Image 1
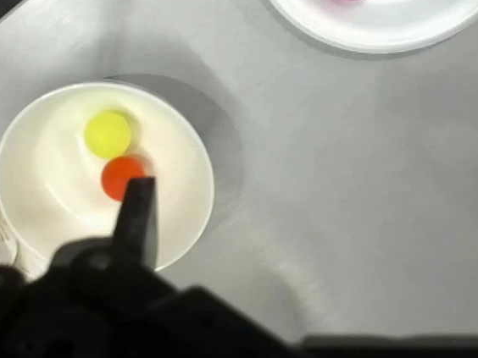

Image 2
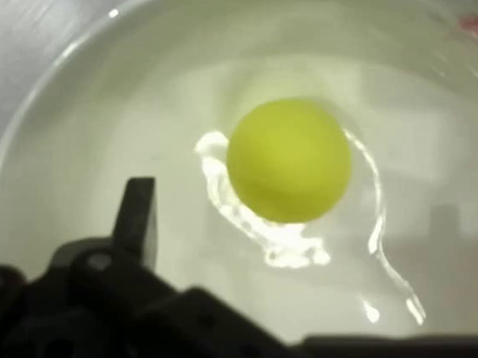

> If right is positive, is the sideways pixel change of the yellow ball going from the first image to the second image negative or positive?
Positive.
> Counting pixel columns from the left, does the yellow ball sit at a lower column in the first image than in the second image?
Yes.
